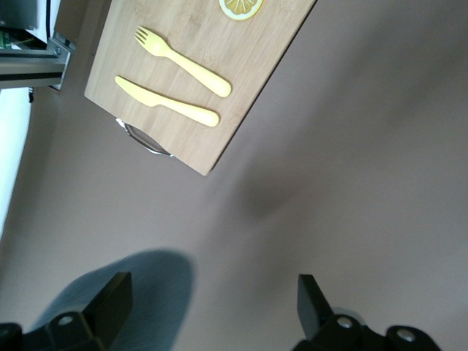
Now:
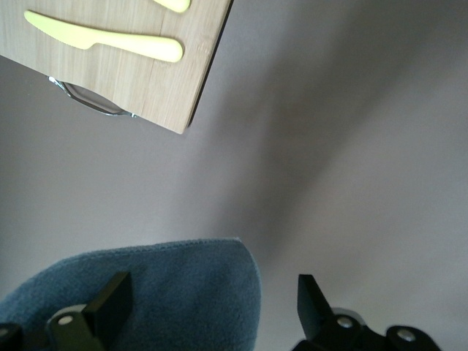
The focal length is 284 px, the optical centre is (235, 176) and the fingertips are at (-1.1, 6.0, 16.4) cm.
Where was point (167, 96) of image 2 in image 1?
[200, 148]
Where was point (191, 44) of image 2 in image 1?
[225, 117]
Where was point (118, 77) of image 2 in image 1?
[168, 129]
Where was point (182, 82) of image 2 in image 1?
[213, 140]
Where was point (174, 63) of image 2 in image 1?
[211, 127]
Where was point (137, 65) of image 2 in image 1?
[184, 123]
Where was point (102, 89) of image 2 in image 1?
[154, 134]
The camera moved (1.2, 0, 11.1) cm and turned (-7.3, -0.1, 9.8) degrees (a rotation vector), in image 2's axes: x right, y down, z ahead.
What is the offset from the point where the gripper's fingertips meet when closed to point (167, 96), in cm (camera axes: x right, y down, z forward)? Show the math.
Same point in image 1: (200, 148)
Lens distortion: small
Without the rotation = (200, 148) rotated by (7.3, 0.1, -9.8) degrees = (192, 118)
Parallax in x = 192 − 167 = 25 px
Pixels from centre = 192 − 235 = -43 px
Depth = (focal length × move right − pixels from centre × move ahead) / parallax = (284 × 1.2 − (-43) × 11.1) / 25 = (340.8 − (-477.3)) / 25 = 818.1 / 25 = 32.7 cm
Right of the camera = (x − centre x) × depth / focal length = (167 − 235) × 32.7 / 284 = -7.8 cm
Down from the camera = (y − centre y) × depth / focal length = (96 − 176) × 32.7 / 284 = -9.2 cm
From the fingertips = (right, down, depth) − fingertips = (-7.8, -9.2, 32.7) − (-1.1, 6.0, 16.4) = (-6.7, -15.2, 16.3) cm
Between the fingers? no
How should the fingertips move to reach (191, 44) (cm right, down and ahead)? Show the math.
Same point in image 1: (225, 117)
Lens distortion: small
Without the rotation = (225, 117) rotated by (7.3, 0.1, -9.8) degrees = (212, 81)
Parallax in y = 81 − 44 = 37 px
Pixels from centre = 81 − 176 = -95 px
Depth = (focal length × move down − pixels from centre × move ahead) / parallax = (284 × 0 − (-95) × 11.1) / 37 = (0 − (-1054.5)) / 37 = 1054.5 / 37 = 28.5 cm
Right of the camera = (x − centre x) × depth / focal length = (191 − 235) × 28.5 / 284 = -4.4 cm
Down from the camera = (y − centre y) × depth / focal length = (44 − 176) × 28.5 / 284 = -13.2 cm
From the fingertips = (right, down, depth) − fingertips = (-4.4, -13.2, 28.5) − (-1.1, 6.0, 16.4) = (-3.3, -19.2, 12.1) cm
Between the fingers? no
